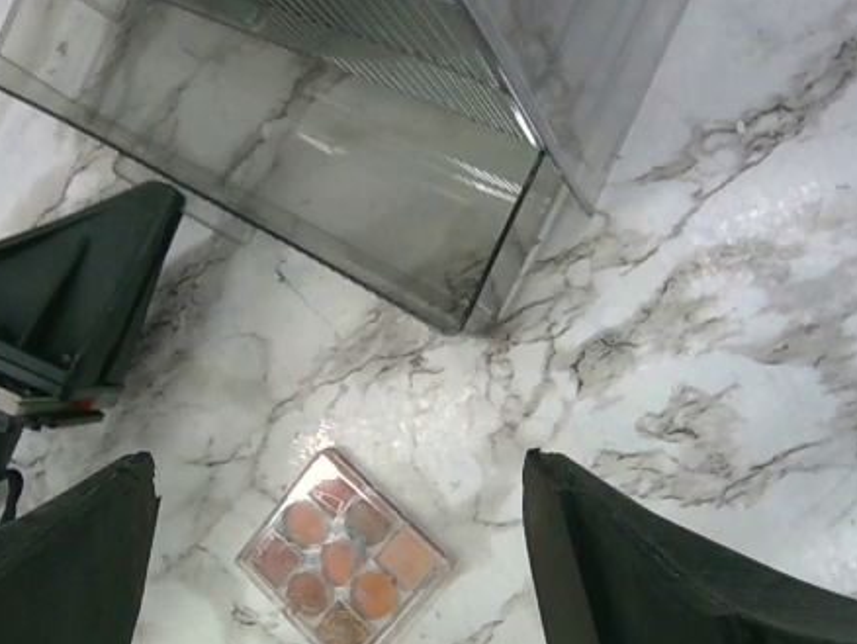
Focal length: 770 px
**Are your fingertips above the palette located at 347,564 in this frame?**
yep

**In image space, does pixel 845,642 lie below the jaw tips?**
yep

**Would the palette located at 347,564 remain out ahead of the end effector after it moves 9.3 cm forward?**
nope

